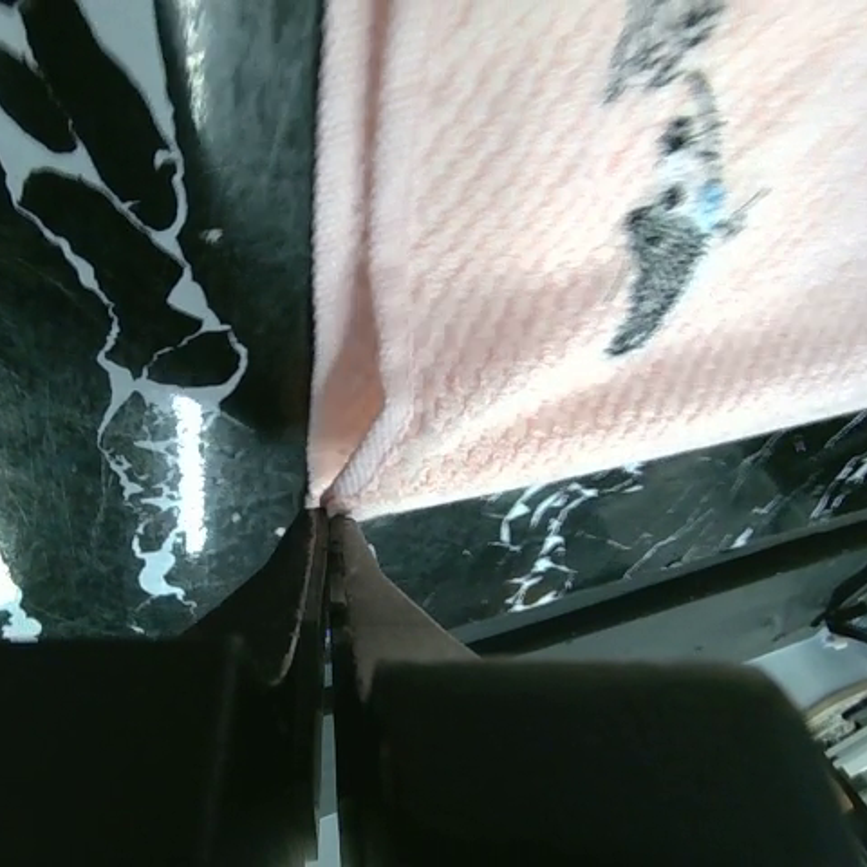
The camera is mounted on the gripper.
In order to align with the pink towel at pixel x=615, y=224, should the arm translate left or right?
Right.
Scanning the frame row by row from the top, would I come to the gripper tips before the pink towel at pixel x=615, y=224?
No.
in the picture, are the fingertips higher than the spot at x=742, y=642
Yes.
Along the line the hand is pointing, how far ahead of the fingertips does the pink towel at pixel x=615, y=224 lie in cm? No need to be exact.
About 3 cm.
